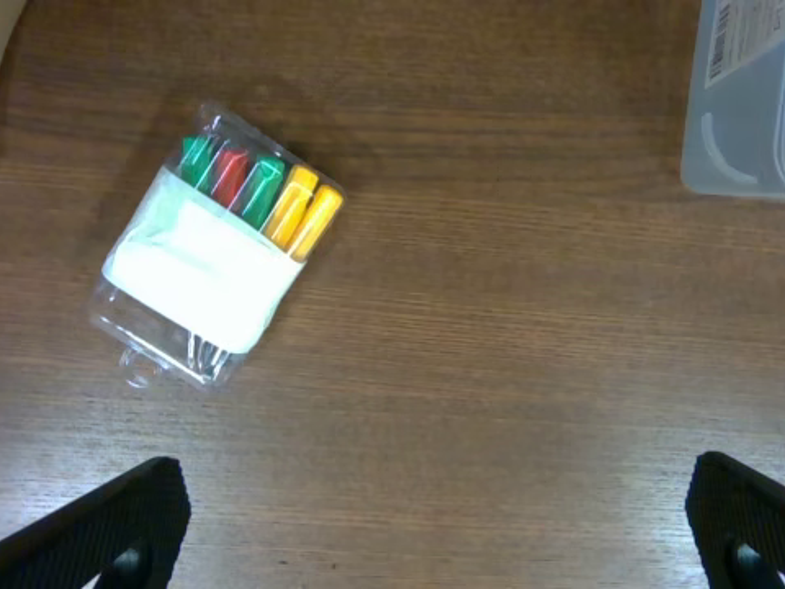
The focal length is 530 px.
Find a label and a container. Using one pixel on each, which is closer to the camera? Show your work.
Label: at (743, 38), depth ≈ 19.5 cm
Container: at (234, 215), depth ≈ 21.9 cm
Compare the depths: 19.5 < 21.9
Answer: label
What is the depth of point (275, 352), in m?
0.26
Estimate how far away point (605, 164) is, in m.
0.24
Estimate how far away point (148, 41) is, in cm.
23.7
